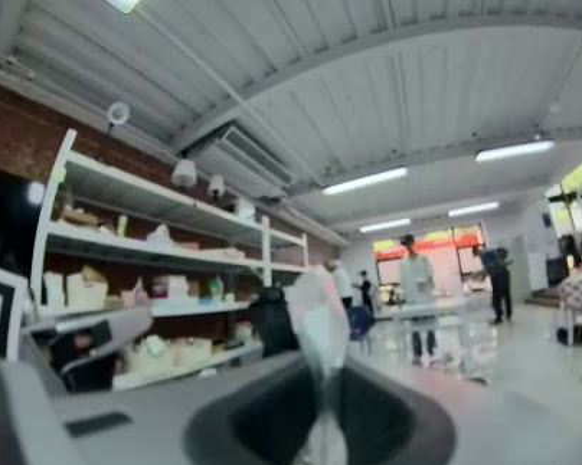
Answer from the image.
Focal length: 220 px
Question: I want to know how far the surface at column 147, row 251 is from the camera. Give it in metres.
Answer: 1.365

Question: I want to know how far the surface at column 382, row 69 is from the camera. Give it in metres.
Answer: 1.620

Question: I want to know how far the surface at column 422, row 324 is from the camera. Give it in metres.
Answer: 2.043

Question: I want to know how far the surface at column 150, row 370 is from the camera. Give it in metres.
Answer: 1.103

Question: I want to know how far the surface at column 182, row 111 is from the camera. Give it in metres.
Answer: 2.074

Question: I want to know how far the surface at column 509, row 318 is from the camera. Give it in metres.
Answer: 2.704

